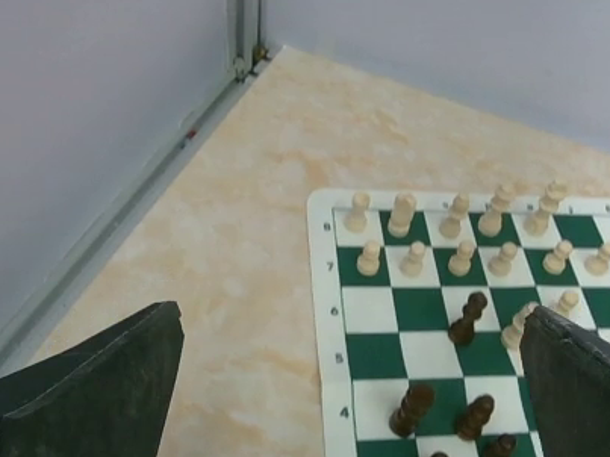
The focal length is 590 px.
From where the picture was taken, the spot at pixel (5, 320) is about 0.42 metres away.
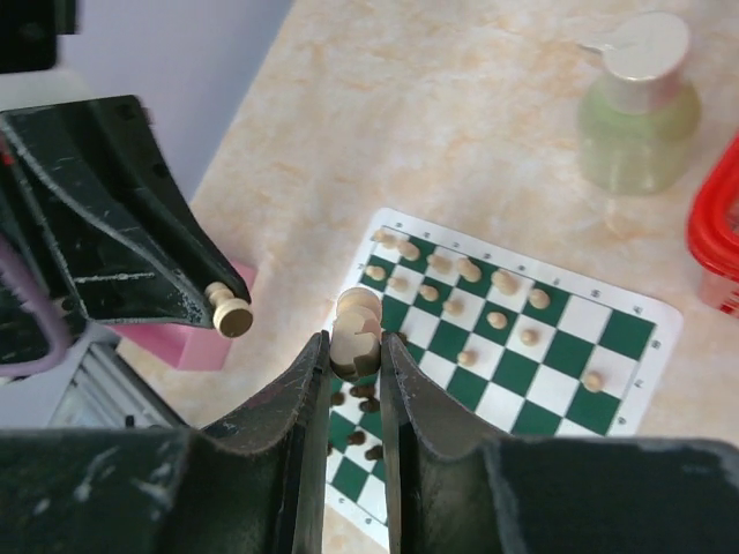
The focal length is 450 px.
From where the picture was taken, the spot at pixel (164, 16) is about 0.61 metres away.
